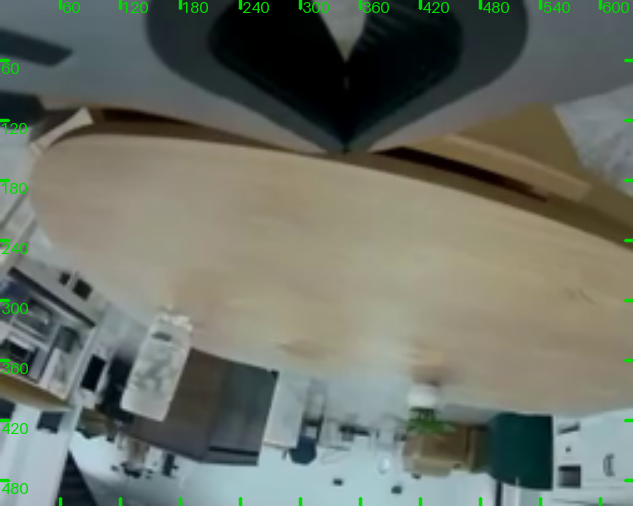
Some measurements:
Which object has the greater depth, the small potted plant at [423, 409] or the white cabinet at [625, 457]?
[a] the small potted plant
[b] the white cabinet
[b] the white cabinet
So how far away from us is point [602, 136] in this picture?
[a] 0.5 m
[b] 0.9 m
[a] 0.5 m
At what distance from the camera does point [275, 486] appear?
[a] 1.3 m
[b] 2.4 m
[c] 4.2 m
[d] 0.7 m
[c] 4.2 m
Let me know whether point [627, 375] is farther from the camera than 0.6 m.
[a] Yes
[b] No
[b] No
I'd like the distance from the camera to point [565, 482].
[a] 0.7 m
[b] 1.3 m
[b] 1.3 m
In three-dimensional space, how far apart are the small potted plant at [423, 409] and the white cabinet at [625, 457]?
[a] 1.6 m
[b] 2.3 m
[a] 1.6 m
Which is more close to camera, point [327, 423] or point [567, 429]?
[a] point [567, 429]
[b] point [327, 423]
[a] point [567, 429]
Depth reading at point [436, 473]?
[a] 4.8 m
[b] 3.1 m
[b] 3.1 m
